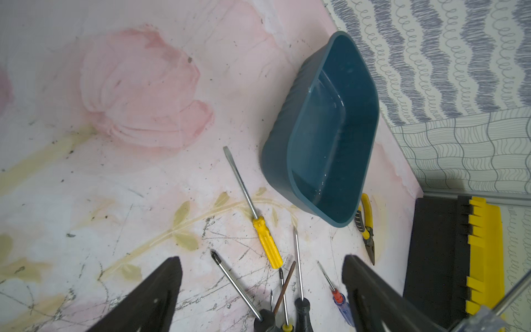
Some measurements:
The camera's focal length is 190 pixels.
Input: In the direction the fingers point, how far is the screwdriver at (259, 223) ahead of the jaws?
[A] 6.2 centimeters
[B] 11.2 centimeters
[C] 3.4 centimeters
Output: [B] 11.2 centimeters
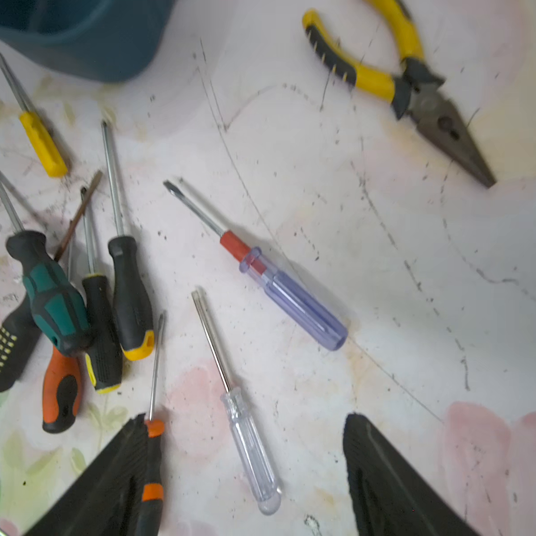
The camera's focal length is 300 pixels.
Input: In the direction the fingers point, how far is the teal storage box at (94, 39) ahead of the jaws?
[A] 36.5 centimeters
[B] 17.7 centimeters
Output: [B] 17.7 centimeters
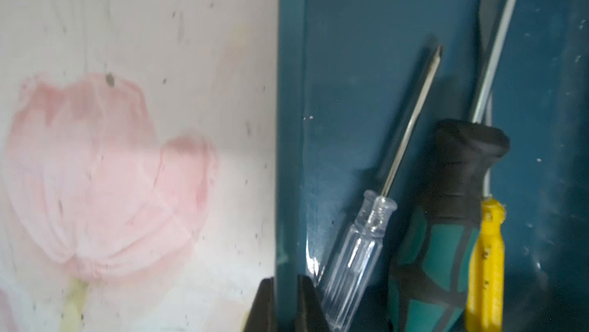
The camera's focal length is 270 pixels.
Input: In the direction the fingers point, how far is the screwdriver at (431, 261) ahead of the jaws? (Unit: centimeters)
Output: 2.2 centimeters
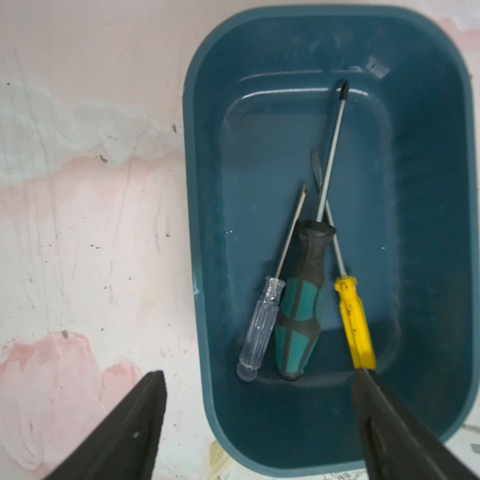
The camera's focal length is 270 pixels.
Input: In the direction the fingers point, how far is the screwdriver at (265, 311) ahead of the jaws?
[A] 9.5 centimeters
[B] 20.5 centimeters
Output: [A] 9.5 centimeters
